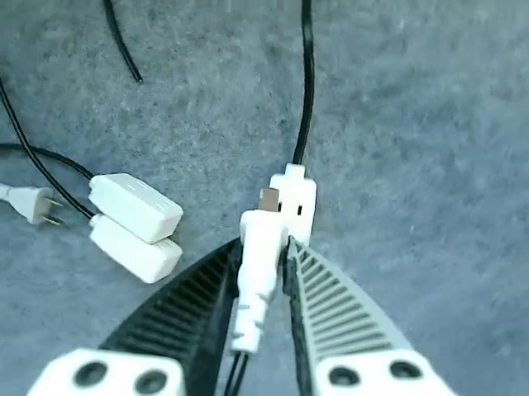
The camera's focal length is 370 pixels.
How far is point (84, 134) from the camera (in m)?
0.234
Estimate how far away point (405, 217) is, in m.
0.233
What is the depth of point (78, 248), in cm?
24.4
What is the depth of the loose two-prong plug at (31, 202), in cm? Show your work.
Physical size: about 2.3 cm
Edge pixels: (29, 222), (33, 187)
Size in pixels = sqrt((33 - 29)^2 + (222 - 187)^2) = 35 px
Depth = focal length * physical size / size in pixels = 370 * 2.3 / 35 = 24.3 cm
